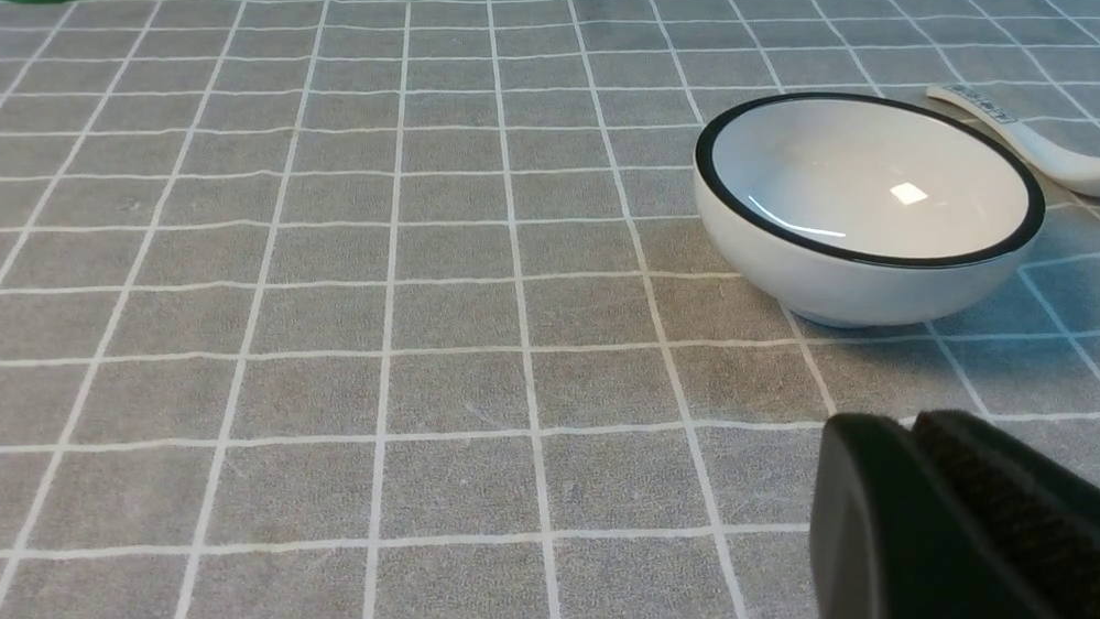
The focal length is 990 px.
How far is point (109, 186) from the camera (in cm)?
42.5
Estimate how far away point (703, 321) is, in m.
0.358
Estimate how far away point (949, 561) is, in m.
0.087
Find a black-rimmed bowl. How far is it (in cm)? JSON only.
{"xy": [870, 206], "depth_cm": 37.1}
